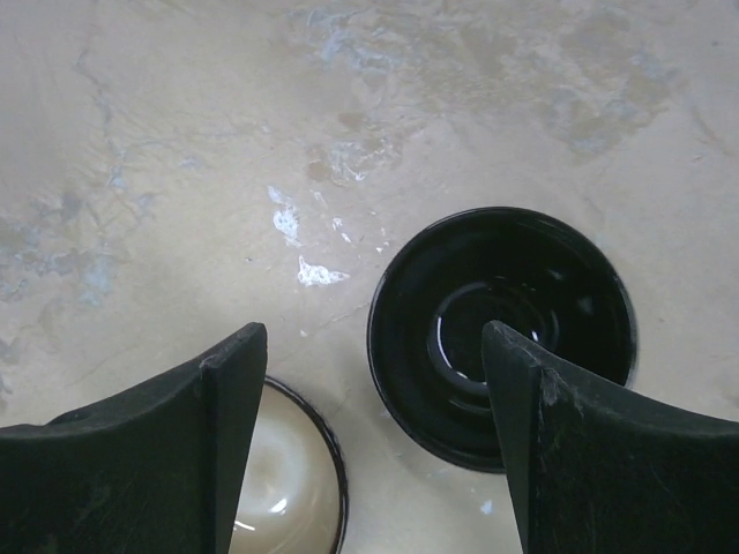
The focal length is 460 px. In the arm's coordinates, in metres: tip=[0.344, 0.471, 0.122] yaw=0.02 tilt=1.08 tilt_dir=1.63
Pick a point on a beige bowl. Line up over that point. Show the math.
Beige bowl: pixel (293, 502)
Going straight down, the gripper lands at: (383, 340)
Gap right in the image ≈ -0.050 m
Gap up in the image ≈ -0.080 m
Image right, in the arm's axes = (cos(yaw), sin(yaw)) = (cos(0.02), sin(0.02)) = (1.000, 0.020)
Image up, in the arm's axes = (-sin(yaw), cos(yaw)) = (-0.020, 1.000)
Move = gap right × image right + gap up × image up = -0.050 × (1.000, 0.020) + (-0.080) × (-0.020, 1.000) = (-0.048, -0.081) m
Goal = tip + move = (0.344, 0.471) + (-0.048, -0.081) = (0.296, 0.390) m
Distance to move = √((-0.048)² + (-0.081)²) = 0.094 m
Lined up to begin with (within 0.02 m)? 0.094 ≥ 0.02, so no
